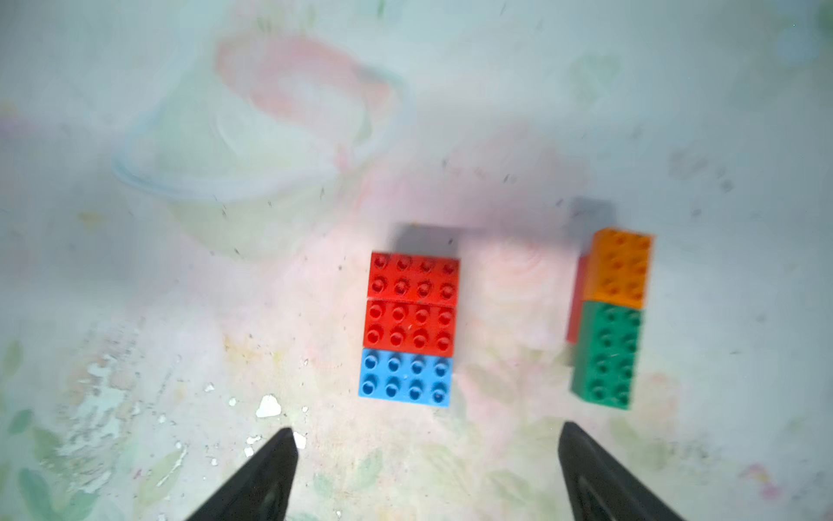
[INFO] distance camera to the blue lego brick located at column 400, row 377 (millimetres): 203
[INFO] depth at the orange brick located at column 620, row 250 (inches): 7.9
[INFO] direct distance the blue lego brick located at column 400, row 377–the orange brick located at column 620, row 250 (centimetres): 17.1
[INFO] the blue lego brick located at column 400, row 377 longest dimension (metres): 0.063
